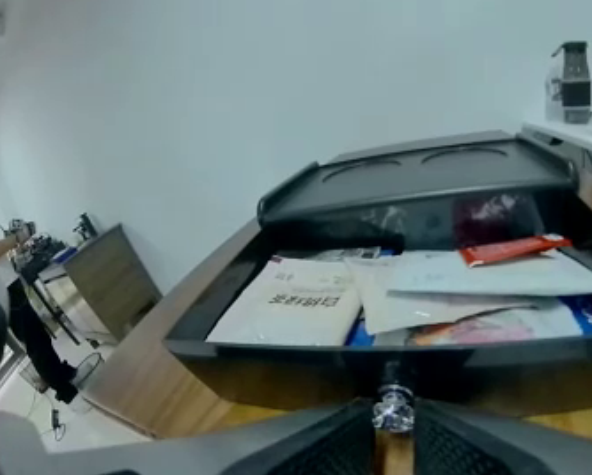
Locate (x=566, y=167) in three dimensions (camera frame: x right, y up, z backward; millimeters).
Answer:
(170, 55, -116)

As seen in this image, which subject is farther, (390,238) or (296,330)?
(390,238)

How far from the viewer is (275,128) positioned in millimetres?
1064

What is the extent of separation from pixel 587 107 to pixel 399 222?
2.743 ft

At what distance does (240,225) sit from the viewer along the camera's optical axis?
1.37 m

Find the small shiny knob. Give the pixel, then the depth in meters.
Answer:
(394, 408), 0.088 meters

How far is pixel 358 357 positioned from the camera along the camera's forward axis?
0.10 meters

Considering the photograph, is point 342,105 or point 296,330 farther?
point 342,105

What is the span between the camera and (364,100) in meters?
0.88

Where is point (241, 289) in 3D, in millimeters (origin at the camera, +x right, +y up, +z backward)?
(-36, -33, -179)

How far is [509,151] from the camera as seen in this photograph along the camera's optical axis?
0.622ft

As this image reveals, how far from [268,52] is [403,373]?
3.710 feet

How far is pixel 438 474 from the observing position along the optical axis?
0.06 meters

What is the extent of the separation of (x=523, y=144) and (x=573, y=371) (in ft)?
0.76

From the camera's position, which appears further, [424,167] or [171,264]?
[171,264]

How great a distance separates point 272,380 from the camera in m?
0.13

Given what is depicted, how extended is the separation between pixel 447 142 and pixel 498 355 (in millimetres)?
778

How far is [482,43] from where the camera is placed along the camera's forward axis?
0.62 m
